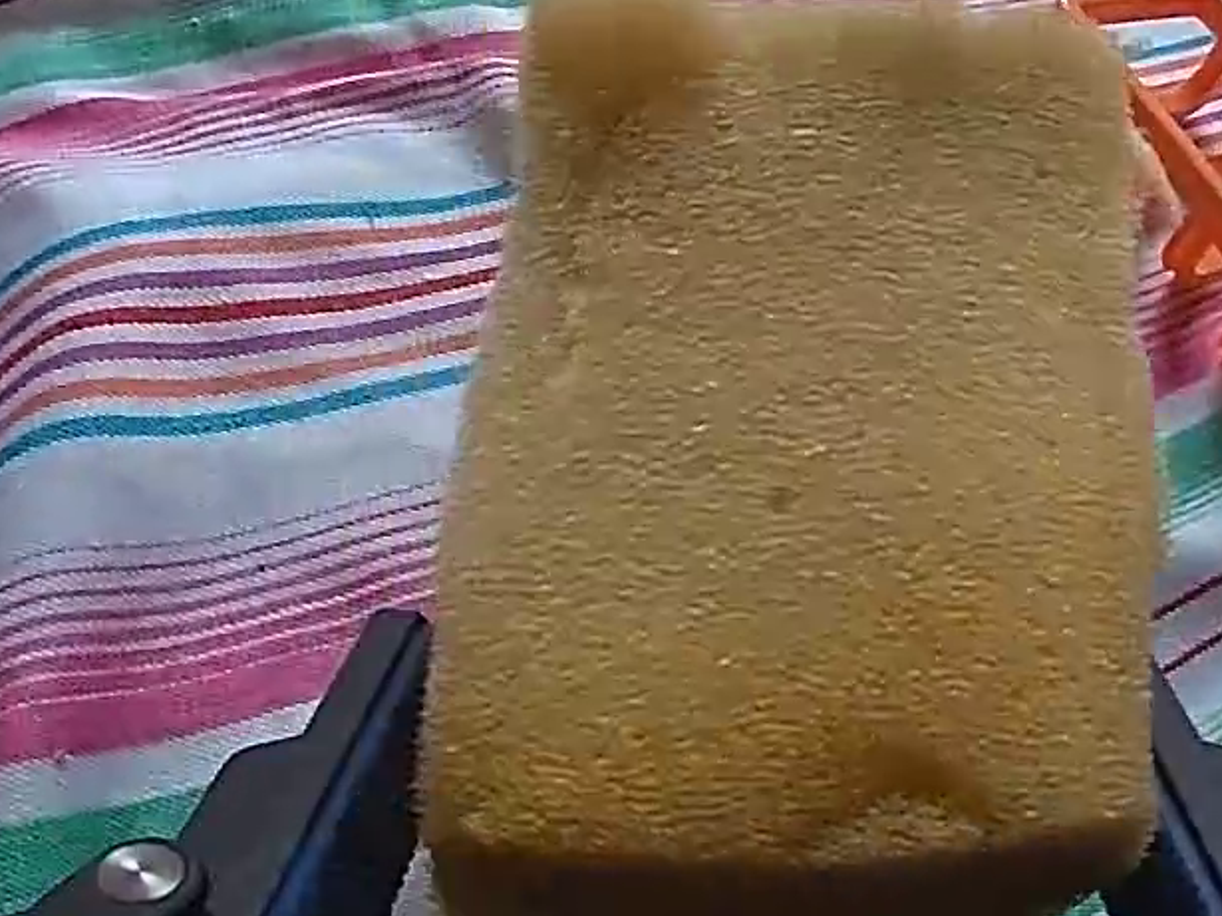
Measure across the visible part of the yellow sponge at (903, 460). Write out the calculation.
True size ≈ 5.3 cm
Endpoints: (460, 451), (1154, 466)
Size in pixels = sqrt((1154 - 460)^2 + (466 - 451)^2) = 694 px
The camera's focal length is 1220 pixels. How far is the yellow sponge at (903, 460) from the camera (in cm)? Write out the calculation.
Depth = focal length * true size / size in pixels = 1220 * 5.3 / 694 = 9.3 cm
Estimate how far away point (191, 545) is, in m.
0.141
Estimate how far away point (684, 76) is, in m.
0.100
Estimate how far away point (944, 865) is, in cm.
7.7
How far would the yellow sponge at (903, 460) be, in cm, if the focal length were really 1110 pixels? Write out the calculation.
Depth = focal length * true size / size in pixels = 1110 * 5.3 / 694 = 8.5 cm
